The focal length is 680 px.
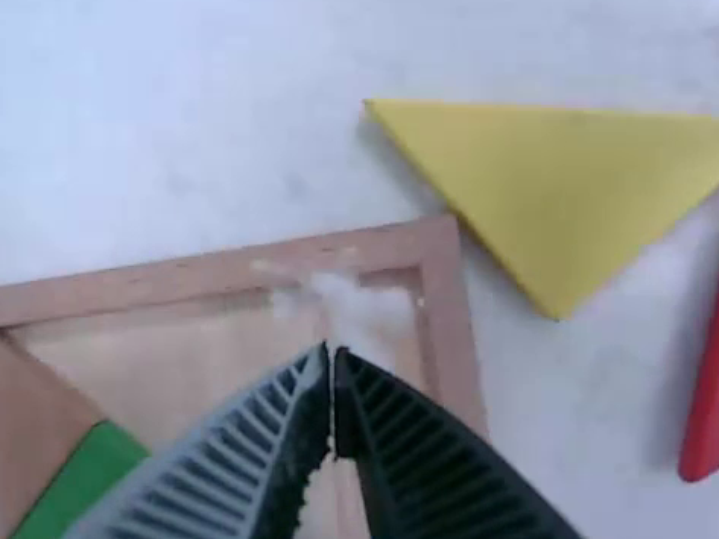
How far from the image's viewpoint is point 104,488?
0.533 feet

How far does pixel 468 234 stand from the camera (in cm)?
16.1

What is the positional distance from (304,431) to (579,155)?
0.092 meters

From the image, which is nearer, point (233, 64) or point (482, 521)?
point (482, 521)

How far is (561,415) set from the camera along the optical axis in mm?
156

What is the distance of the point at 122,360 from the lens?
166 millimetres

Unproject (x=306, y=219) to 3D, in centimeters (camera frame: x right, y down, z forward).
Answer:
(-1.3, -1.2, 16.4)

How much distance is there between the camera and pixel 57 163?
0.561 ft

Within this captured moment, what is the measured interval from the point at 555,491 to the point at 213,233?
0.325 ft

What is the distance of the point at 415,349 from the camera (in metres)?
0.160

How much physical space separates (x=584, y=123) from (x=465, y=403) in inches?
2.74

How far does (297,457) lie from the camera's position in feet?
0.336

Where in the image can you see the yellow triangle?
(575, 192)

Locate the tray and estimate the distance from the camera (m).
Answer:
(189, 278), 0.165 m

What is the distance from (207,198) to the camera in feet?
0.548

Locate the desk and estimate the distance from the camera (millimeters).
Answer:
(111, 31), 172 millimeters

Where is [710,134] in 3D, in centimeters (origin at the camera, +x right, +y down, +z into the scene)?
(7.9, -3.0, 15.3)

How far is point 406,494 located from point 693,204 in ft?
0.334

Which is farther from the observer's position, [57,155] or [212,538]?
[57,155]
